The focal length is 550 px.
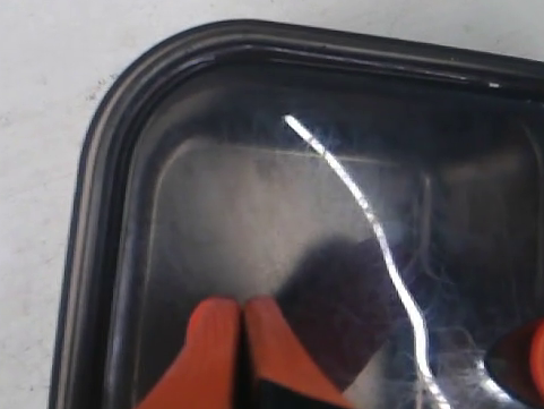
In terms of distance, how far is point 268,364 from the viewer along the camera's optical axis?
8.9cm

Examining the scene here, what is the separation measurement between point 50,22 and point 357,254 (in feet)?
0.373

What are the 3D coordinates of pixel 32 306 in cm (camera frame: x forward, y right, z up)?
(15.9, -6.9, -3.0)

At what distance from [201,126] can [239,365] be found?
0.080 metres

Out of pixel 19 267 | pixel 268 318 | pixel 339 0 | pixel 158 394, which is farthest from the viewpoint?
pixel 339 0

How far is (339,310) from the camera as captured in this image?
16.2 centimetres

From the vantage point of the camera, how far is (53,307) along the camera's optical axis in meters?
0.160

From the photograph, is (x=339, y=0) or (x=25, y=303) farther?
(x=339, y=0)

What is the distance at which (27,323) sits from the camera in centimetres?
15.8

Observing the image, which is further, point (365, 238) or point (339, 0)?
point (339, 0)

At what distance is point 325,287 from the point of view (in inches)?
6.39

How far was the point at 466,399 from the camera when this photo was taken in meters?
0.164

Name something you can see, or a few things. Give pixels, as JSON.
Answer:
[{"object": "lid", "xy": [215, 190]}]

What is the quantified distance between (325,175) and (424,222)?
32 millimetres

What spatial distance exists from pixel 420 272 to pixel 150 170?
0.273 ft

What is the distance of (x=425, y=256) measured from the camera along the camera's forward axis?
6.54 inches

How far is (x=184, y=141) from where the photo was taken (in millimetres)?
160

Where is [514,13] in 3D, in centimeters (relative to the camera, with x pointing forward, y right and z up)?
(20.3, 8.5, 6.7)
